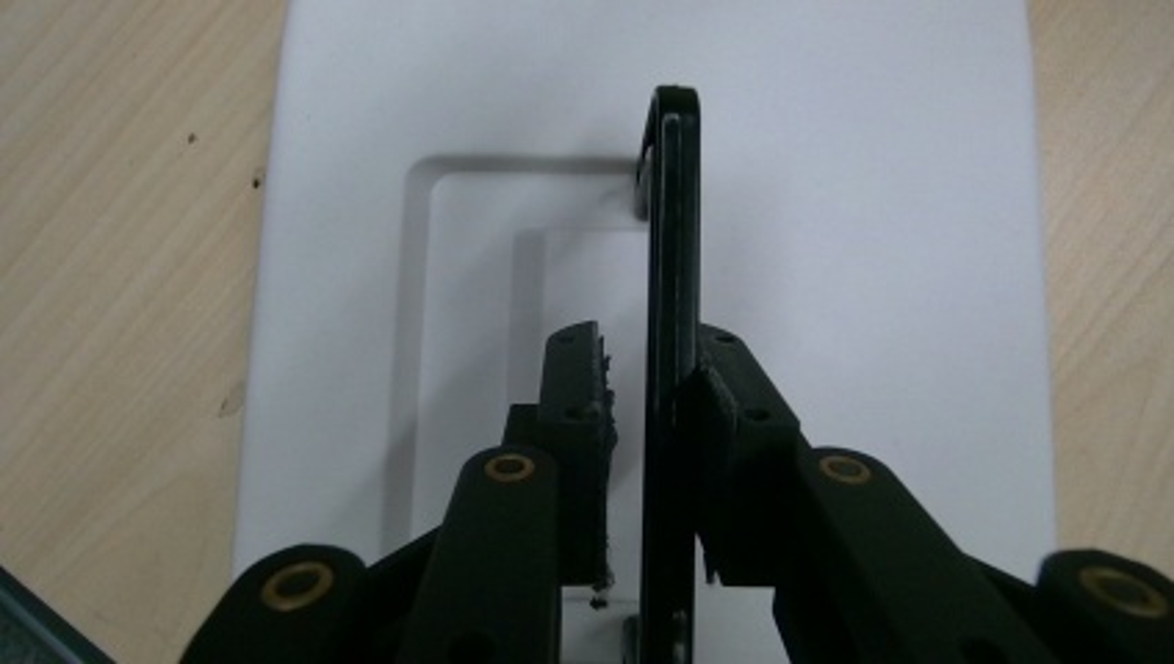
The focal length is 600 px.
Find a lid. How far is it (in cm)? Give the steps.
Position in the image: (856, 208)
Endpoints: (256, 307), (1045, 307)
Size in the image = 1045 − 256 = 789 px
Physical size ≈ 19.8 cm
Depth = focal length × physical size ÷ size in the image = 600 × 19.8 ÷ 789 = 15.1 cm
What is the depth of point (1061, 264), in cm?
15.7
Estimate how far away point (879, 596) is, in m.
0.052
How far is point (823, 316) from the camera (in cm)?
14.9
